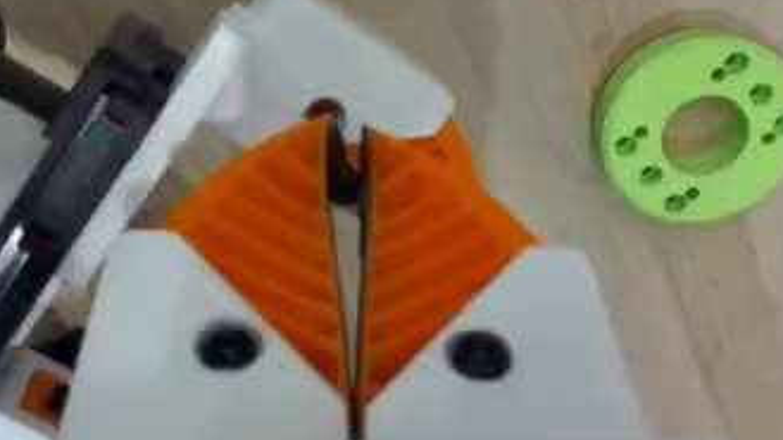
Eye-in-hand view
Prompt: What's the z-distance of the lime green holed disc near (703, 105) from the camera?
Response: Roughly 39.0 centimeters.

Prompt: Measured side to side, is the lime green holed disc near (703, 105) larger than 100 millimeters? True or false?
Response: False.

